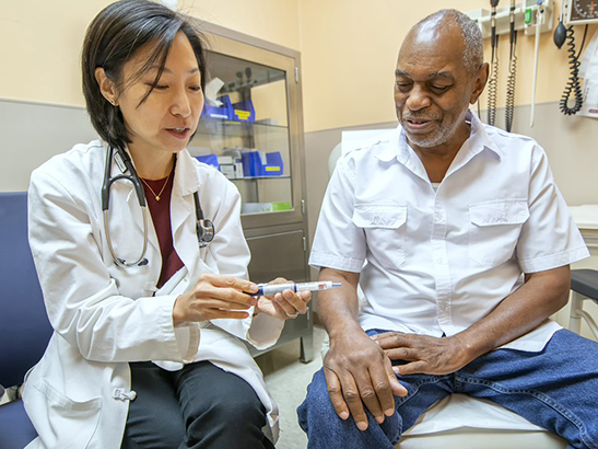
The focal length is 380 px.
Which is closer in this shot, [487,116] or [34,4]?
[34,4]

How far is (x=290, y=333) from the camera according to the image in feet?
6.49

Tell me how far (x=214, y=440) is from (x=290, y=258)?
131 cm

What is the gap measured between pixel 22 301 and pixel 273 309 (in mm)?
650

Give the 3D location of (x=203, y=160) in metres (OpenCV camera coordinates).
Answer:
(-0.46, -0.31, 1.81)

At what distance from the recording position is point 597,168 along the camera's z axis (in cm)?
157

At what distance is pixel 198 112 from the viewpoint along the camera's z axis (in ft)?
3.06

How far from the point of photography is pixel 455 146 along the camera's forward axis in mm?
1075

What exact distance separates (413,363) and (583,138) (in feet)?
4.58

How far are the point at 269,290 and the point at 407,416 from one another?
392mm

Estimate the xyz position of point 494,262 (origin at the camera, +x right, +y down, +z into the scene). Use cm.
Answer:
(51, 10, 97)

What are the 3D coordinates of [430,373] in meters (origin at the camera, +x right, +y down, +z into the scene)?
(0.29, 0.33, 0.82)

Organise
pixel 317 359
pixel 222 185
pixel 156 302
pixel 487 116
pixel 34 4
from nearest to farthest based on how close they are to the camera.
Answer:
pixel 156 302 < pixel 222 185 < pixel 34 4 < pixel 487 116 < pixel 317 359

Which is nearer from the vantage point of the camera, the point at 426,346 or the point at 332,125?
the point at 426,346

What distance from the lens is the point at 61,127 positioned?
153 centimetres

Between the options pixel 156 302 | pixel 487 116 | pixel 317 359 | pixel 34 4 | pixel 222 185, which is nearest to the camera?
pixel 156 302

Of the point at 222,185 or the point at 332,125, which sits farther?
the point at 332,125

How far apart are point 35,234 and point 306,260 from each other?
58.0 inches

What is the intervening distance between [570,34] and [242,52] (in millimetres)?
1394

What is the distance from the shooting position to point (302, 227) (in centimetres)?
208

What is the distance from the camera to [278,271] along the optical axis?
76.5 inches

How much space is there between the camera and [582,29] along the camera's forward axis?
1.53 m

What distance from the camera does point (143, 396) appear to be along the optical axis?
813 mm
